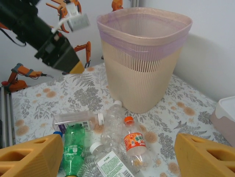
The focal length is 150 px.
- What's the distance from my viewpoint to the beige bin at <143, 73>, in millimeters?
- about 407 mm
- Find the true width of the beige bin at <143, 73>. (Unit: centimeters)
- about 25.0 cm
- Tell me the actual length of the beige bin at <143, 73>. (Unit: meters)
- about 0.365 m
